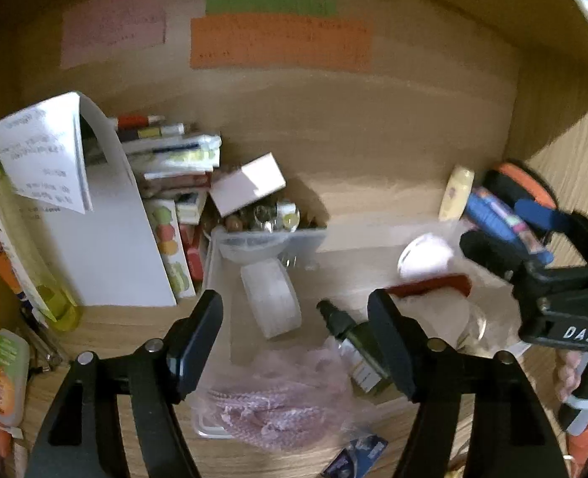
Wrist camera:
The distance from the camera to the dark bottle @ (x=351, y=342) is 17.2 centimeters.
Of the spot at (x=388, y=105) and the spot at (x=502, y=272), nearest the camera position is the spot at (x=502, y=272).
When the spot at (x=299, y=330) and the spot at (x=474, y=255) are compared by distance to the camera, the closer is the spot at (x=474, y=255).
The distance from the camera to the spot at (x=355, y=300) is 25.8 centimeters.
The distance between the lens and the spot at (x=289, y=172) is 31.9 centimeters.
